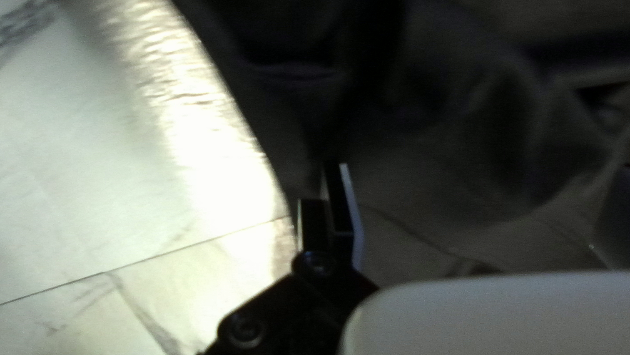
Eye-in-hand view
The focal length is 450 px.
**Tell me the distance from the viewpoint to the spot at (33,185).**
Roughly 16.5 centimetres

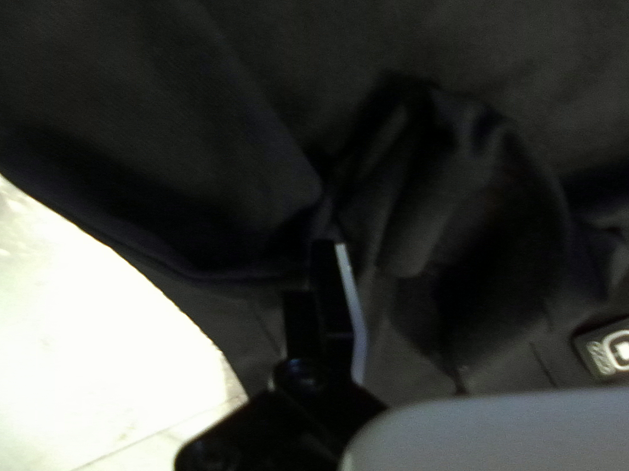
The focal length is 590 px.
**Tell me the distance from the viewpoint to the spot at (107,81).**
Roughly 13.1 centimetres

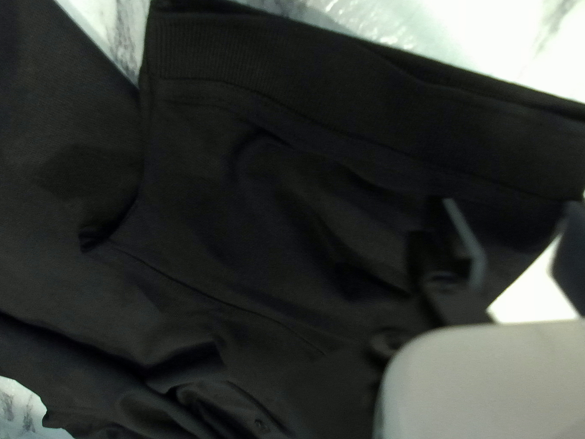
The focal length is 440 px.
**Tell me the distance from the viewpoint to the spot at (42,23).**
Roughly 16.4 centimetres

